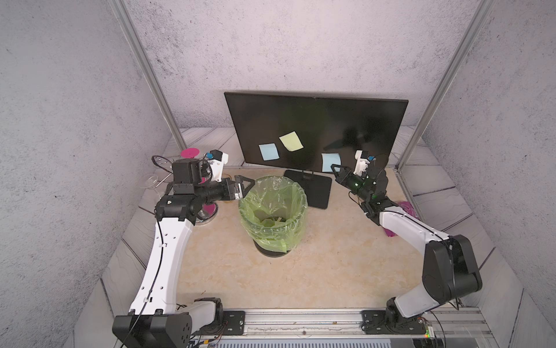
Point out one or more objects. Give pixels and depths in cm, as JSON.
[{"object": "mesh bin green bag", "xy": [272, 208], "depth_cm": 89.2}, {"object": "aluminium base rail", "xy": [474, 321], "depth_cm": 75.8}]
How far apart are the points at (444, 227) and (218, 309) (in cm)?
94.4
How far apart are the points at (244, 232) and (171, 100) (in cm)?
68.7
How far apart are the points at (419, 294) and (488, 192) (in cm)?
46.5
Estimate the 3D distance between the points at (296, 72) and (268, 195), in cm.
50.9
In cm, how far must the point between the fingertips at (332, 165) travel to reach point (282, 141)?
22.0
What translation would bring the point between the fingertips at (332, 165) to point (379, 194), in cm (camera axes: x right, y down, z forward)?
11.0, 10.4, -16.6
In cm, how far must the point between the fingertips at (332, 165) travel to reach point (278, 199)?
25.0
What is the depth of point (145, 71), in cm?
84.6
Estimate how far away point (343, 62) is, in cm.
85.7
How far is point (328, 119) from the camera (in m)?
1.076
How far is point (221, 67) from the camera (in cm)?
87.5
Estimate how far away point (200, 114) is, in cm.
103.0
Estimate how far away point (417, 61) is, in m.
0.854
